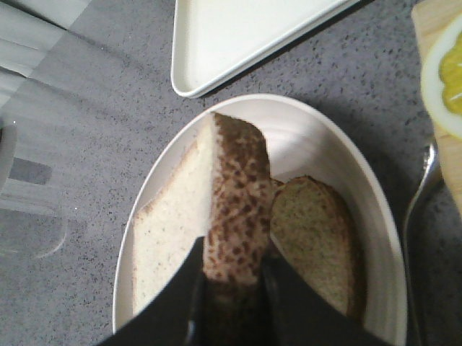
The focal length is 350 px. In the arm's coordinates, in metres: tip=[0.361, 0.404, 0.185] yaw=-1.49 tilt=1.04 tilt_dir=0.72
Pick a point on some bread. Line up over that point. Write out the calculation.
Bread: pixel (313, 232)
Where the gripper would land: (316, 272)
Offset right in the picture ≈ 0.001 m
Offset up in the picture ≈ 0.016 m
Picture right, in the arm's axes = (cos(yaw), sin(yaw)) = (cos(-1.49), sin(-1.49)) = (0.081, -0.997)
Picture up, in the arm's axes = (-sin(yaw), cos(yaw)) = (0.997, 0.081)
Move = offset right · picture right + offset up · picture up = 0.001 · (0.081, -0.997) + 0.016 · (0.997, 0.081) = (0.016, 0.000) m
Goal = tip + move = (0.361, 0.404) + (0.016, 0.000) = (0.377, 0.404) m
Length of the move = √(0.016² + 0.000²) = 0.016 m
Lined up before moving (within 0.02 m)? 0.016 < 0.02, so yes
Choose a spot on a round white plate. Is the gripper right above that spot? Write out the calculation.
Round white plate: pixel (305, 143)
Where the gripper would land: (316, 272)
Offset right in the picture ≈ -0.003 m
Offset up in the picture ≈ 0.062 m
Picture right, in the arm's axes = (cos(yaw), sin(yaw)) = (cos(-1.49), sin(-1.49)) = (0.081, -0.997)
Picture up, in the arm's axes = (-sin(yaw), cos(yaw)) = (0.997, 0.081)
Move = offset right · picture right + offset up · picture up = -0.003 · (0.081, -0.997) + 0.062 · (0.997, 0.081) = (0.062, 0.008) m
Goal = tip + move = (0.361, 0.404) + (0.062, 0.008) = (0.423, 0.412) m
Length of the move = √(0.062² + 0.008²) = 0.063 m
Lined up (within 0.02 m)? 0.063 ≥ 0.02, so no
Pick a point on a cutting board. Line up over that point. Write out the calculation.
Cutting board: pixel (432, 14)
Where the gripper would land: (316, 272)
Offset right in the picture ≈ 0.062 m
Offset up in the picture ≈ 0.099 m
Picture right, in the arm's axes = (cos(yaw), sin(yaw)) = (cos(-1.49), sin(-1.49)) = (0.081, -0.997)
Picture up, in the arm's axes = (-sin(yaw), cos(yaw)) = (0.997, 0.081)
Move = offset right · picture right + offset up · picture up = 0.062 · (0.081, -0.997) + 0.099 · (0.997, 0.081) = (0.104, -0.054) m
Goal = tip + move = (0.361, 0.404) + (0.104, -0.054) = (0.465, 0.350) m
Length of the move = √(0.104² + (-0.054)²) = 0.117 m
Lined up before moving (within 0.02 m)? 0.117 ≥ 0.02, so no
